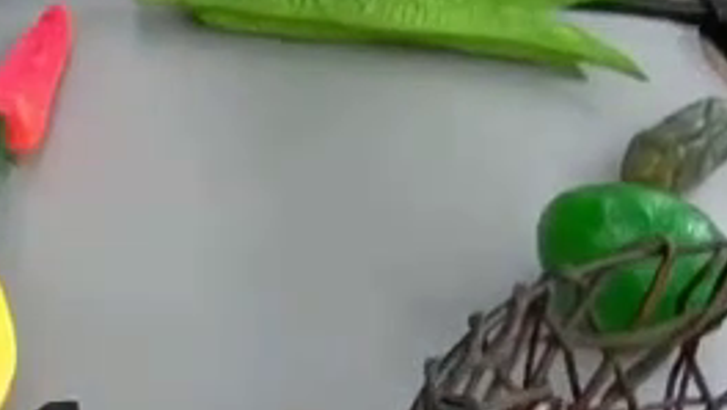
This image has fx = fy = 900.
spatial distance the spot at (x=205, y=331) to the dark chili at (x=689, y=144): 29.0 centimeters
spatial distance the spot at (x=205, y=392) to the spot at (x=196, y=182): 13.8 centimeters
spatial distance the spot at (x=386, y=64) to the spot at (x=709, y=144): 18.9 centimeters
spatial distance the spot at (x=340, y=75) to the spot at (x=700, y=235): 24.9 centimeters
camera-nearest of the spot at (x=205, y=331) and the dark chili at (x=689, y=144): The spot at (x=205, y=331)
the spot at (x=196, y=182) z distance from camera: 45.5 centimeters
